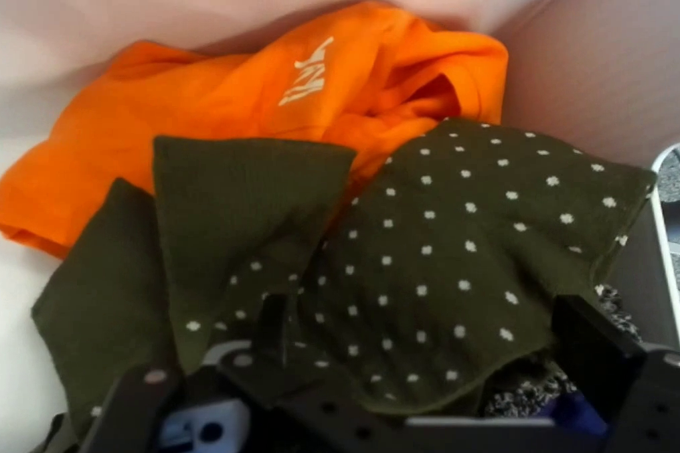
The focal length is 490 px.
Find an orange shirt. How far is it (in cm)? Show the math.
Position in the image: (233, 100)
Opposite edges: (6, 171), (507, 61)
Size in the image = sqrt((507 - 6)**2 + (171 - 61)**2) = 513 px
Physical size ~ 22.3 cm
Depth = focal length * physical size / size in the image = 490 * 22.3 / 513 = 21.3 cm
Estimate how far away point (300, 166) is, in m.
0.173
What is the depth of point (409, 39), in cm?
20.8
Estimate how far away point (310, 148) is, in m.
0.176
